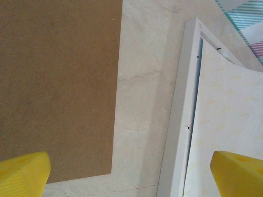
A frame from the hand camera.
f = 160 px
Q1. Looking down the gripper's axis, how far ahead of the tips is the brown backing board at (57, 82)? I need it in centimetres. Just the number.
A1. 9.7

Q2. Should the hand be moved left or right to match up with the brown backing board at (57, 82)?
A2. left

